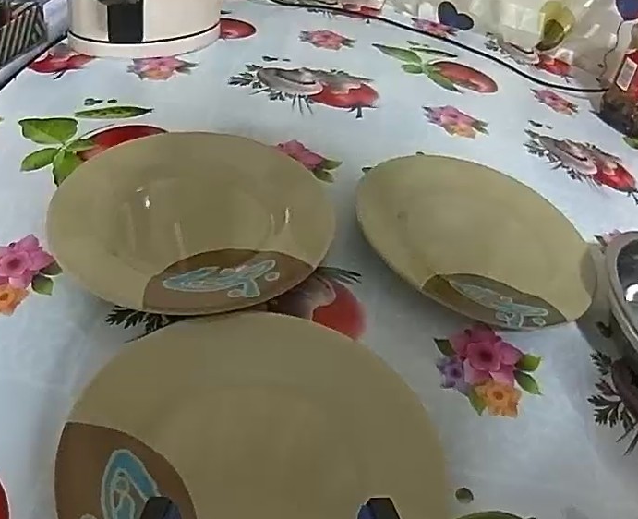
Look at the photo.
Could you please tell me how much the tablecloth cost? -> I'm sorry, but I can't tell its price from a photo.
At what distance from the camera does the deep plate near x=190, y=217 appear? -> 299 millimetres
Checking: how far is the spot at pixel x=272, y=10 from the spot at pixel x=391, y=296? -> 444 millimetres
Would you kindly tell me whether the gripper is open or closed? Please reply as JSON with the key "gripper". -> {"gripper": "open"}
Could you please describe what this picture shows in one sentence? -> Three beige dishes, each with a brown patch and a light blue design, sit on a white tablecloth printed with flowers, fruit and vegetables, with a few other items around the edges.
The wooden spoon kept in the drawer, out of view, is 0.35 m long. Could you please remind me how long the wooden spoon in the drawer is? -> 0.35 m
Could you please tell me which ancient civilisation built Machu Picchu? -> The Inca
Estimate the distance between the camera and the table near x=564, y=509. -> 219 millimetres
